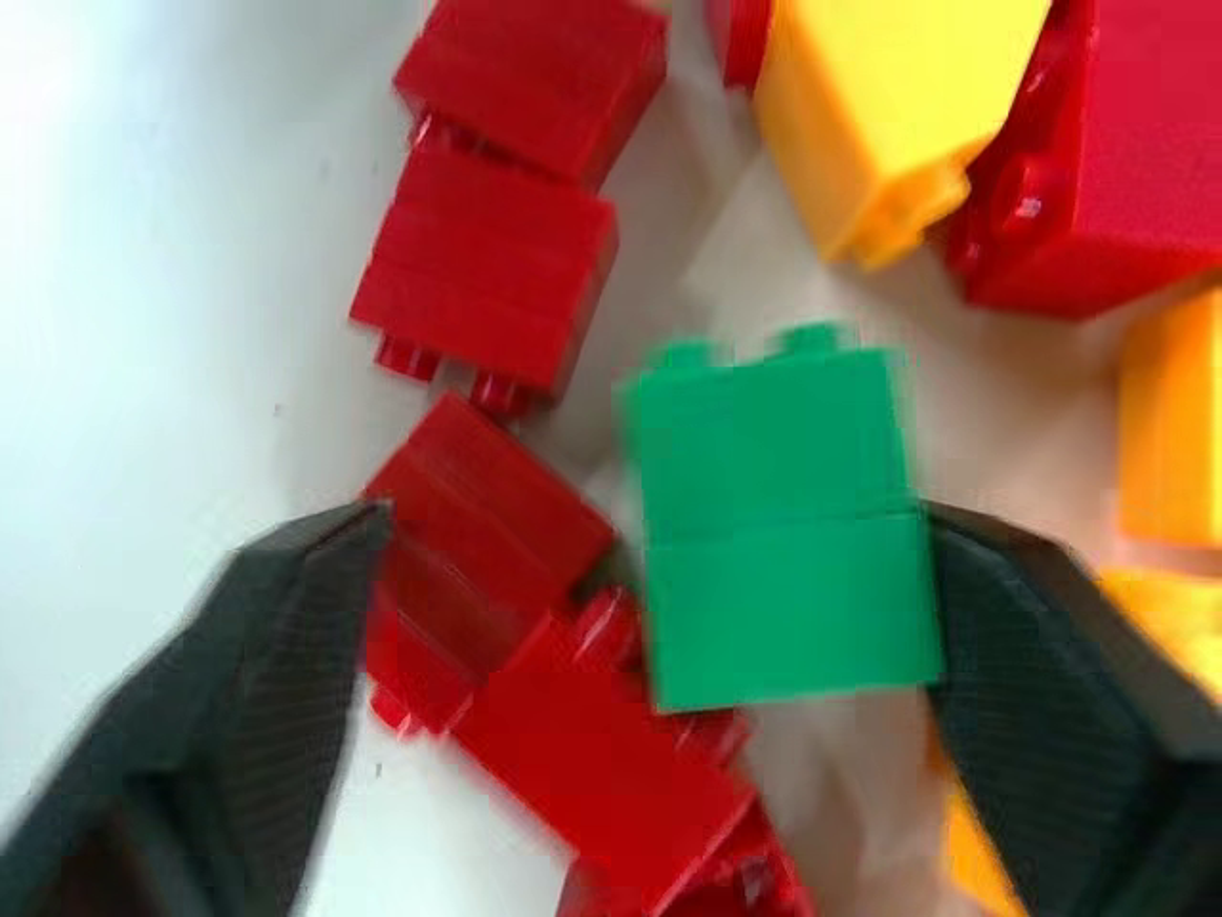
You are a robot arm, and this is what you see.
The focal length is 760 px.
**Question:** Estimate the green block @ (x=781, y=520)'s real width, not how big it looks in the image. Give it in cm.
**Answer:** 3.1 cm

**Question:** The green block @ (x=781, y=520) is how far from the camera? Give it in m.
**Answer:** 0.086 m

